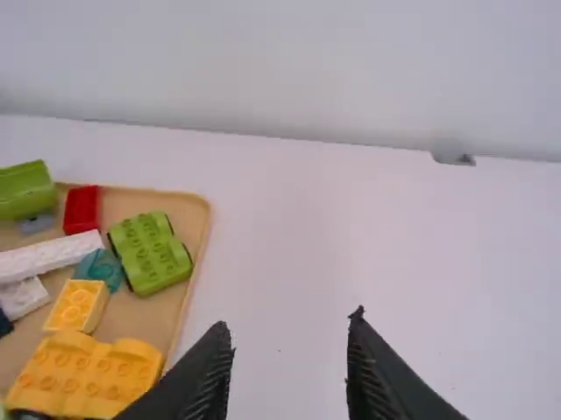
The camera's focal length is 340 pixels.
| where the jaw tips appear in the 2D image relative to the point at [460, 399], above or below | above |
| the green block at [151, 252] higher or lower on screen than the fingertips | higher |
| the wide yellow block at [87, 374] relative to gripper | 149 millimeters left / 145 millimeters down / 103 millimeters forward |
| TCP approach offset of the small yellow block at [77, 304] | 157 millimeters |
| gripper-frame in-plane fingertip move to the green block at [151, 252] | 137 millimeters left / 112 millimeters down |
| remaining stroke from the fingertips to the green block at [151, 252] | 219 millimeters |
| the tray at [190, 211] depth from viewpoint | 412 millimeters |
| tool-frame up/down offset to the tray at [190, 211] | 106 millimeters down |
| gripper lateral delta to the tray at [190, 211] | 118 millimeters left |
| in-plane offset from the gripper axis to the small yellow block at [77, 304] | 182 millimeters left / 127 millimeters down |
